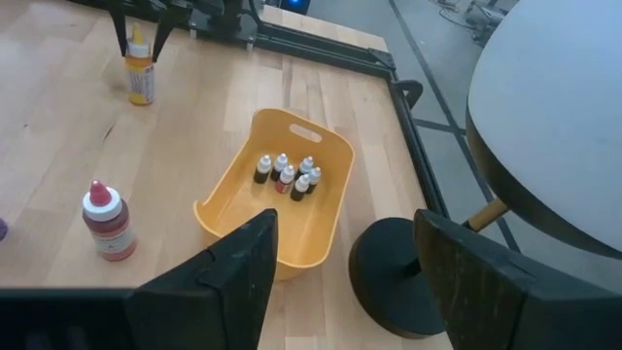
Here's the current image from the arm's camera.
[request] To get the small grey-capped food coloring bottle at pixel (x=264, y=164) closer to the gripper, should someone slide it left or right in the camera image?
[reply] right
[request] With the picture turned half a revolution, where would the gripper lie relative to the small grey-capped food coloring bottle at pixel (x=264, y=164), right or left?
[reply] left
